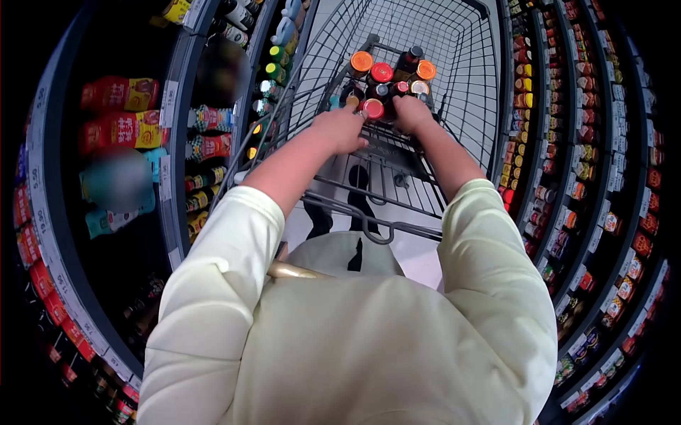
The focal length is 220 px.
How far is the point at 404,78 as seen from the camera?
565mm

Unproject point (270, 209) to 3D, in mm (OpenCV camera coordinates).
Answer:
(-75, 0, 205)

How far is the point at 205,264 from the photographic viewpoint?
145 millimetres

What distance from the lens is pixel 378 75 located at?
0.539 metres

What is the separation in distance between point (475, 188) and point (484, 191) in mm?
15

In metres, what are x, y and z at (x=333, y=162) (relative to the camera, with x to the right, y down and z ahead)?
(-0.068, -0.255, 1.177)

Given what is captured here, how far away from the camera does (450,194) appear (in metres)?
0.316

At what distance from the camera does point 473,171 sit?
0.296 metres

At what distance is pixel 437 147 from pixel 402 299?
0.269 meters

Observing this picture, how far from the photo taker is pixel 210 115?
18.77 inches

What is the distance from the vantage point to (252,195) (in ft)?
0.643

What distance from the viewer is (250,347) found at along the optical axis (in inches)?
5.76

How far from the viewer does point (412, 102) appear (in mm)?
418

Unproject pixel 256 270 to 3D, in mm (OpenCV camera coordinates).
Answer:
(-85, 59, 189)
